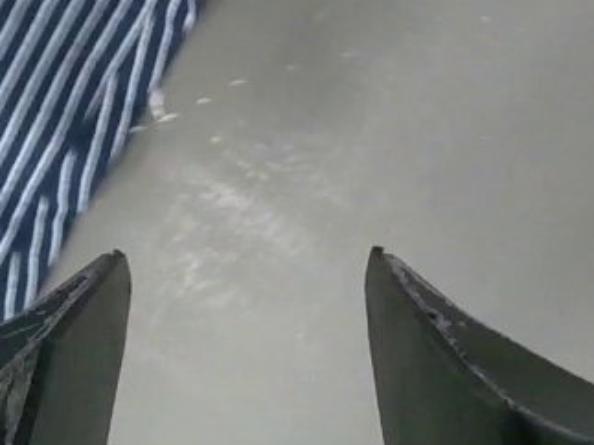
Question: Let me check the distance from the point at (x=559, y=67) to the point at (x=201, y=249). (in metres) Number only.
Answer: 0.130

Question: Let me check the distance from the point at (x=563, y=344) to the point at (x=4, y=89). (in metres) Number only.
Answer: 0.214

Question: Let me check the distance from the point at (x=171, y=116) to the point at (x=247, y=344). (in metres) Number only.
Answer: 0.088

